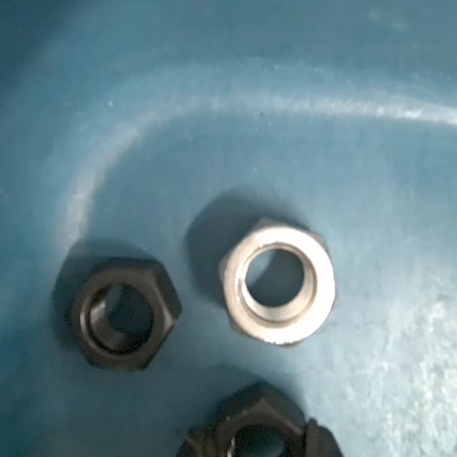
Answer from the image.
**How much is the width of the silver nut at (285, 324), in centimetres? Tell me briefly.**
The silver nut at (285, 324) measures 2.5 cm across.

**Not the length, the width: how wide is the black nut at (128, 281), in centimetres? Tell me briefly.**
The black nut at (128, 281) is approximately 2.0 cm in width.

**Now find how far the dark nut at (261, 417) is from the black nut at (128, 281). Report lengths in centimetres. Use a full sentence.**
As the crow flies, the black nut at (128, 281) to the dark nut at (261, 417) is 4.0 cm.

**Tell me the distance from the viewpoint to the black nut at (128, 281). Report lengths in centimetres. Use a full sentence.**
The black nut at (128, 281) has a depth from the camera of 8.4 cm.

